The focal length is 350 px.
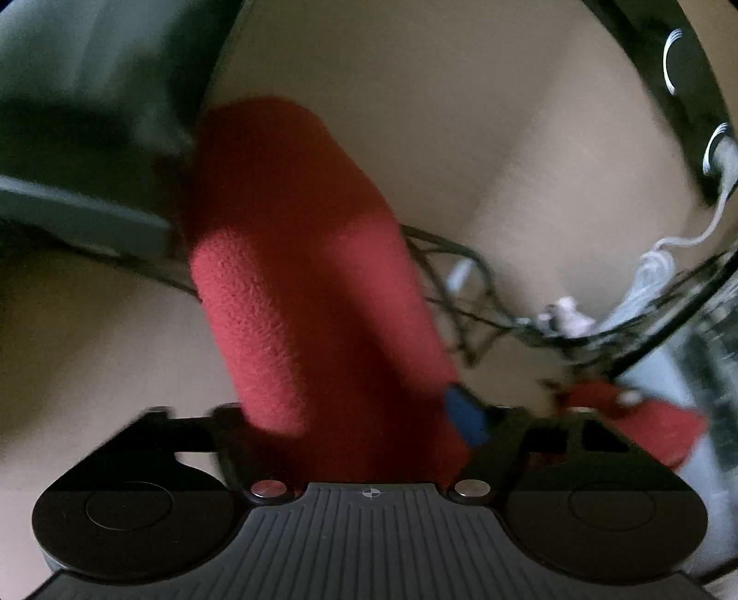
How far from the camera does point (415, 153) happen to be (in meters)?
0.207

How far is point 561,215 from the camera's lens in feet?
0.865

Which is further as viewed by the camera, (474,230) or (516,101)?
(474,230)

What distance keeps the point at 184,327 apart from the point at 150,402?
0.052 m

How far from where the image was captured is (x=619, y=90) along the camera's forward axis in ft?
0.570

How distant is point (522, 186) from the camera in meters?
0.237

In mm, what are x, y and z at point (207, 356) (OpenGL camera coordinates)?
(-95, -28, -179)

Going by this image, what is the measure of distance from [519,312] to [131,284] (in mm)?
356

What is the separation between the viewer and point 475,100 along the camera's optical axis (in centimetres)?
18.3

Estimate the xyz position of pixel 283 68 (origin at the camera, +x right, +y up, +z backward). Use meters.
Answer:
(-0.051, 0.135, -0.154)

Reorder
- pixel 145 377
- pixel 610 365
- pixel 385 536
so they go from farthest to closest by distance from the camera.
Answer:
1. pixel 610 365
2. pixel 145 377
3. pixel 385 536

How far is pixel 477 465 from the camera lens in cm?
7.0

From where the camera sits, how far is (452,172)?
0.221 meters

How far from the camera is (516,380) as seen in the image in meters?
0.329

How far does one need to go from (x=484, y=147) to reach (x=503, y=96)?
4.0 cm

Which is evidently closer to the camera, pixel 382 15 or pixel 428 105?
pixel 382 15

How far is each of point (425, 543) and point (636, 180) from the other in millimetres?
351

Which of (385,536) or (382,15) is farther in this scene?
(382,15)

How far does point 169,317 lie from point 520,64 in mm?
270

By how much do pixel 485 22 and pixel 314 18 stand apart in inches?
3.90

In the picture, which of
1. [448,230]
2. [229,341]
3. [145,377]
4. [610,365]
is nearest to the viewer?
[229,341]

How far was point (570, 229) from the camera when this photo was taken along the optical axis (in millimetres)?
277

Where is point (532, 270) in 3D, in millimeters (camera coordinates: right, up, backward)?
(154, 37, -309)
